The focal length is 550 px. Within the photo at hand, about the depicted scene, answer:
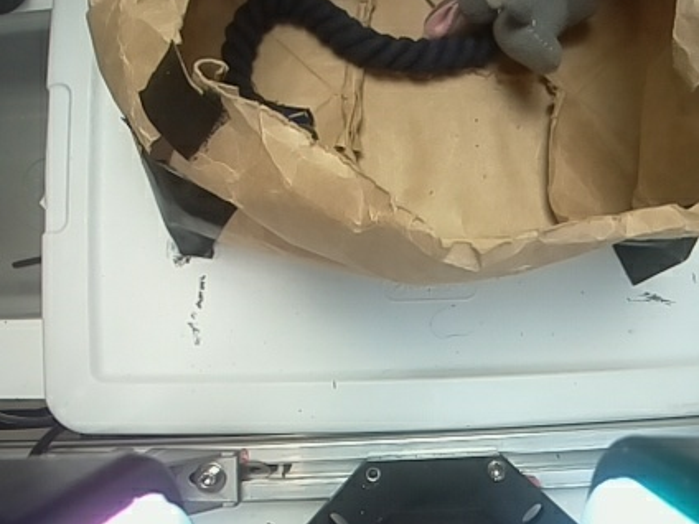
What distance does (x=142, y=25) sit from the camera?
0.18m

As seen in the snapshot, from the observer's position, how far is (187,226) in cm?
26.8

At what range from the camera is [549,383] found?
271 mm

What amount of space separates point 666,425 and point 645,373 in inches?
1.19

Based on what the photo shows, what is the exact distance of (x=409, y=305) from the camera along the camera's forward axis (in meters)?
0.28

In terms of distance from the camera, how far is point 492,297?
27.9 cm

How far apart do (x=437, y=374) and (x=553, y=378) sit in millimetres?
59

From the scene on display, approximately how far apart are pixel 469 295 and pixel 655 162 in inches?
4.25

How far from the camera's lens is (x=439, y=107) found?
0.29 meters

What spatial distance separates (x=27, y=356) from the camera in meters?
0.31

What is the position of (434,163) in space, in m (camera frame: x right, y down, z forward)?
(0.045, -0.052, 0.291)

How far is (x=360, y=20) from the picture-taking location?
0.984 ft

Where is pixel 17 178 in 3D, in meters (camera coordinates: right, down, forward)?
(-0.241, -0.061, 0.395)

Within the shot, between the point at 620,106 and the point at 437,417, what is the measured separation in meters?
0.19

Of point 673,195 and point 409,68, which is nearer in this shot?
point 673,195

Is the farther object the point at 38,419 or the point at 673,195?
the point at 38,419

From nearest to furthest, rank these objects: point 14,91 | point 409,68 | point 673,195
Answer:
point 673,195 < point 409,68 < point 14,91

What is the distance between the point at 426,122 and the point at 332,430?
6.69 inches

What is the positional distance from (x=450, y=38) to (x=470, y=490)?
228 mm

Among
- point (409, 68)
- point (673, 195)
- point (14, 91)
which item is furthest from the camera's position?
point (14, 91)

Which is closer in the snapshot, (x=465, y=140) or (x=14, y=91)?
(x=465, y=140)

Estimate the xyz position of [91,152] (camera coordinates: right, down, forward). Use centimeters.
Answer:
(-14.2, -6.0, 30.2)

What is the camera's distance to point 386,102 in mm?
296
